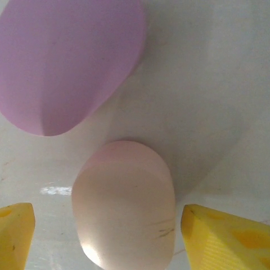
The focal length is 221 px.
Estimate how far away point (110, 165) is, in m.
0.079
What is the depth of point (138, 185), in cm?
7.8
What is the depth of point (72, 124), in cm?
7.5
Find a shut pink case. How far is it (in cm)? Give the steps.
Position in the image: (122, 208)
Endpoints: (72, 205), (175, 205)
Size in the image = 175 - 72 = 103 px
Physical size ≈ 4.0 cm
Depth = focal length * physical size / size in the image = 221 * 4.0 / 103 = 8.6 cm
